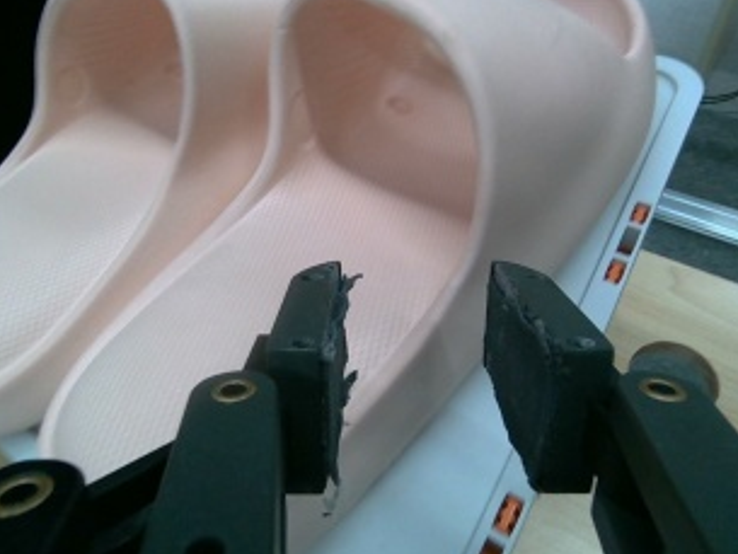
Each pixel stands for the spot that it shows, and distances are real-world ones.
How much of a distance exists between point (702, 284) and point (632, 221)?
0.214 m

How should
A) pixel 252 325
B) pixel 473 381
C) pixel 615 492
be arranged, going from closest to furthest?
1. pixel 615 492
2. pixel 473 381
3. pixel 252 325

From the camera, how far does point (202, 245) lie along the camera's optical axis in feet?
0.659

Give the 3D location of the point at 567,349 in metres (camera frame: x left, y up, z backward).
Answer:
(-0.027, -0.010, -0.072)

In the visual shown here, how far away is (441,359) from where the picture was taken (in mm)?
143

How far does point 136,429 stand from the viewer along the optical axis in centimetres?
15.9

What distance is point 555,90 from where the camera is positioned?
152 mm

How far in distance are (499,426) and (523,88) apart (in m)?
0.094

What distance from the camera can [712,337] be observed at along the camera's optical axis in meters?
0.324

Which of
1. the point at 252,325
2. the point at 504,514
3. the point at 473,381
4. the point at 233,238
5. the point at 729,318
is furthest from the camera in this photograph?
the point at 729,318

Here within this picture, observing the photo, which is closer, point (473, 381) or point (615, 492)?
point (615, 492)

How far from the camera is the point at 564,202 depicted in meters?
0.163

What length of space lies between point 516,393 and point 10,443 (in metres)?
0.166

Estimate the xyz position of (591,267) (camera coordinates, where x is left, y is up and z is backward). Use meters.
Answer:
(-0.072, 0.003, -0.170)

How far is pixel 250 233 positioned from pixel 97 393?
3.01 inches

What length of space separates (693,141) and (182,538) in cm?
148.7

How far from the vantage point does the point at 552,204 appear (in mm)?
159

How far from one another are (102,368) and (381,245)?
103 millimetres

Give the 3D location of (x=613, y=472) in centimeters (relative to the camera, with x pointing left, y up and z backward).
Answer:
(-3.3, -2.7, -7.0)

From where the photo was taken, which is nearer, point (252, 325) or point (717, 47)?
point (252, 325)

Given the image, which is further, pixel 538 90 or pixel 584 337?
pixel 538 90

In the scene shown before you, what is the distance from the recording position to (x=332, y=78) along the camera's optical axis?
0.208 metres

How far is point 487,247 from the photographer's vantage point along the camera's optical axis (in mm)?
132
